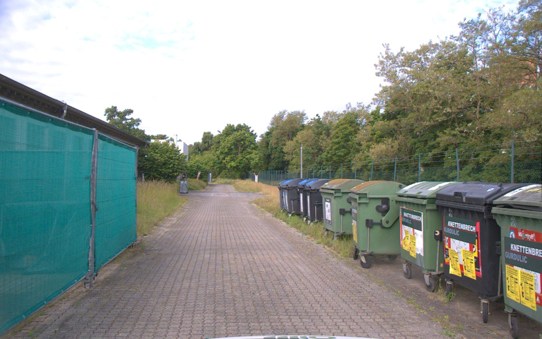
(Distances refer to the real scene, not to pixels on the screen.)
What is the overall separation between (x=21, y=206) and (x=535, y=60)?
110ft

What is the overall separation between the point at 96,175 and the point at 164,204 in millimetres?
14381

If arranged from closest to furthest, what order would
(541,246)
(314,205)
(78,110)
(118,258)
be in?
(541,246) → (118,258) → (314,205) → (78,110)

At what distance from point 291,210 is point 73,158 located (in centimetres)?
1185

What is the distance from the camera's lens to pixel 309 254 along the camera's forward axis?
9.11m

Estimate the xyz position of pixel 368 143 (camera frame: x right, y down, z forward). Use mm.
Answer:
(11703, -2825, 57457)

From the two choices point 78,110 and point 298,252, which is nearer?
point 298,252

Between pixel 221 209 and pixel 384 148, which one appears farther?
pixel 384 148

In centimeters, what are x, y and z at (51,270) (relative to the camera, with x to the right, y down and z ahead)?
(-225, 99, 457)

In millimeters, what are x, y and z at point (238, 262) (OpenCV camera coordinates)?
(-629, 1547, 7719)

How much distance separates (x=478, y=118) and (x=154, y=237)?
113 feet

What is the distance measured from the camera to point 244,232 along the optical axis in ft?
41.3

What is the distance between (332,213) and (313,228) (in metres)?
1.50

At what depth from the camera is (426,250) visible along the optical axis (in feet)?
20.5

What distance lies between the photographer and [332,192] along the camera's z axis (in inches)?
407

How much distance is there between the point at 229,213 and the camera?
791 inches

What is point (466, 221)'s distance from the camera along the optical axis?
208 inches

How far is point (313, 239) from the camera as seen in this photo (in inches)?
449

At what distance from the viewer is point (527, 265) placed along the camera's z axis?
4158 mm

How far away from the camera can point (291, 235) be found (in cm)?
1231

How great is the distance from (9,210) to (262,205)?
23.2 metres

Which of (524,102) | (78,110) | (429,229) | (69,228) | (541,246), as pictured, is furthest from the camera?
(524,102)
